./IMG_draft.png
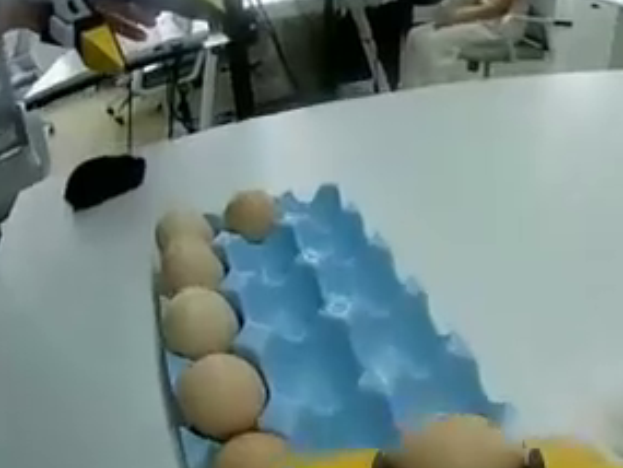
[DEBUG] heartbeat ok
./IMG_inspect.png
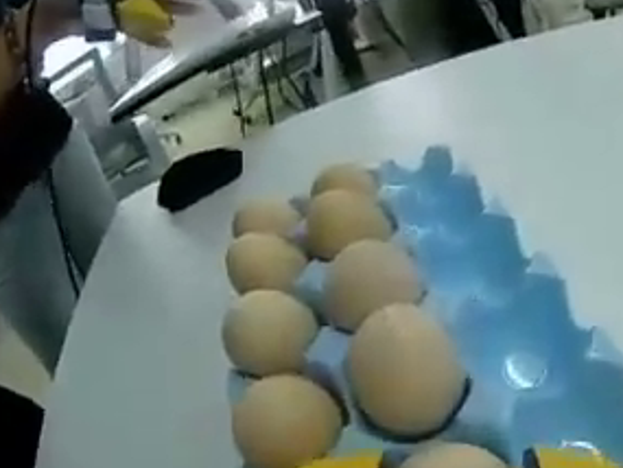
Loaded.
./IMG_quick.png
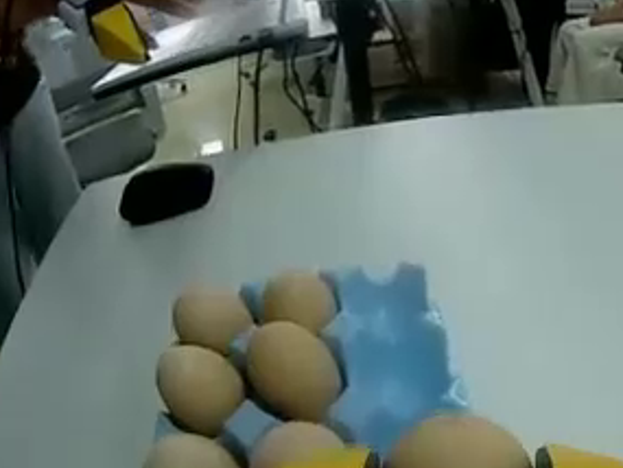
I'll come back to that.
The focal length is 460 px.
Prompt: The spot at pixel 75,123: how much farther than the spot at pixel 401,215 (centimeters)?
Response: The spot at pixel 75,123 is 136.5 cm farther back.

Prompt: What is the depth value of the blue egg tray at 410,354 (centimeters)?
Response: Approximately 21.6 cm.

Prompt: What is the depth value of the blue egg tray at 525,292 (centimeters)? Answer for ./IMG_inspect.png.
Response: The depth is 17.2 cm.

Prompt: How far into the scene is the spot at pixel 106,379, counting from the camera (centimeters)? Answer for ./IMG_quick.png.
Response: It's 27.5 cm away.

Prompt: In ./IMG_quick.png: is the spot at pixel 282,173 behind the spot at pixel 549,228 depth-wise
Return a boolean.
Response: true

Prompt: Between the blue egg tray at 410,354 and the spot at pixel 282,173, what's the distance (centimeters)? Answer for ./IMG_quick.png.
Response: I get 26.3 cm.

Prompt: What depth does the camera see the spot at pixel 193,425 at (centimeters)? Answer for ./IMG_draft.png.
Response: The spot at pixel 193,425 sits about 19.3 cm away.

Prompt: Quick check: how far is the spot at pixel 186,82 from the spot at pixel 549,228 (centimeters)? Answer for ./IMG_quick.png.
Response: Around 375.1 cm.

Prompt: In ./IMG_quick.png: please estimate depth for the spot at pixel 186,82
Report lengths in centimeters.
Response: Around 361.6 cm.

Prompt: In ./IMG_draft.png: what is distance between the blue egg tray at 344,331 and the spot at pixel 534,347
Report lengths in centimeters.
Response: ~11.4 cm

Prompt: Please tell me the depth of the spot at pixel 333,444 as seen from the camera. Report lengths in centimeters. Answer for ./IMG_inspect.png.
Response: Its depth is about 14.4 cm.

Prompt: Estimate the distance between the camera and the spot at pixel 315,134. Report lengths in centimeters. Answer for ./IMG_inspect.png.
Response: I'd estimate 46.9 cm.

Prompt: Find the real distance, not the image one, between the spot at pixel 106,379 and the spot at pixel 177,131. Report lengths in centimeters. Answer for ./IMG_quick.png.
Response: I'd say 258.5 cm.

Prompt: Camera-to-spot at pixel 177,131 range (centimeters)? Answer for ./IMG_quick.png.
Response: Depth: 267.1 cm.

